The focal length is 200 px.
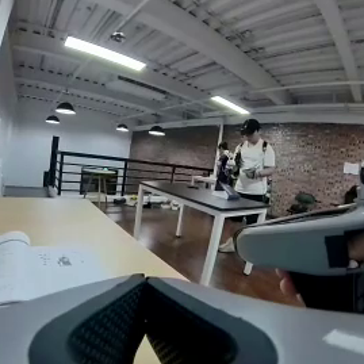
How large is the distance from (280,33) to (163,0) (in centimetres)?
167.1

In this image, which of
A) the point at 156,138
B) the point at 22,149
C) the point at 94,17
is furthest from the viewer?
the point at 156,138

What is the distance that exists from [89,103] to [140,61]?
3.27 metres

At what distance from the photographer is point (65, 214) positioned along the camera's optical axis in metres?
0.75

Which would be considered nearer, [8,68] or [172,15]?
[172,15]

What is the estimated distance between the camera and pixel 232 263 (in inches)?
88.85

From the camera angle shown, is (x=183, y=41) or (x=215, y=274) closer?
(x=215, y=274)

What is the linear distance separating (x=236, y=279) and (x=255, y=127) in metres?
1.58

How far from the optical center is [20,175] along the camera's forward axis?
14.635ft

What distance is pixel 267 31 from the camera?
7.983 feet

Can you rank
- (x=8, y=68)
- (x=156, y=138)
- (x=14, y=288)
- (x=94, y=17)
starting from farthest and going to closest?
(x=156, y=138), (x=8, y=68), (x=94, y=17), (x=14, y=288)

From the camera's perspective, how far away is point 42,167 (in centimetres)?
483.2

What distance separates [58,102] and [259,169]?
5.49 metres

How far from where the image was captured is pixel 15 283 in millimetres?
262

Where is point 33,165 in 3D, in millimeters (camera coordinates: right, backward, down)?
(-4070, -4656, -448)

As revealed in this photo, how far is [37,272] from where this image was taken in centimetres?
33.3

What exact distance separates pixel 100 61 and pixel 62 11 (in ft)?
4.34

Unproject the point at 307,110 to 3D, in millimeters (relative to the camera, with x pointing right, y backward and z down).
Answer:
(2949, -4349, -1612)

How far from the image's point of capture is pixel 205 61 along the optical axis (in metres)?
3.54

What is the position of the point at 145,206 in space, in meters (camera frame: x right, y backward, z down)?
(-0.763, -4.225, 0.520)

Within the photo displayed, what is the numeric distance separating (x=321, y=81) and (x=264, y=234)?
475.4 cm

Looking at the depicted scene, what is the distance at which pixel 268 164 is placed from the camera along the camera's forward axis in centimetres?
220.7

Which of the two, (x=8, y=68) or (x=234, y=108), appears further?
(x=234, y=108)
